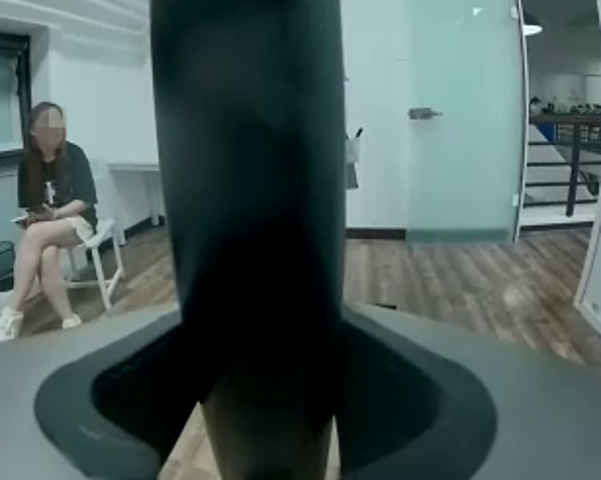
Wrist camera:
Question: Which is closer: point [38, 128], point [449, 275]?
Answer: Point [38, 128]

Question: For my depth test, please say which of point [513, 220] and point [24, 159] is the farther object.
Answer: Point [513, 220]

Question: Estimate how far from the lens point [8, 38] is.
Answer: Roughly 3.8 feet

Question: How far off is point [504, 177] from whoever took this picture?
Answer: Roughly 6.8 feet

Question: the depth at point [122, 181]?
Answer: Roughly 7.8 feet

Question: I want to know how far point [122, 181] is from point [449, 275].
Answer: Roughly 9.0 feet

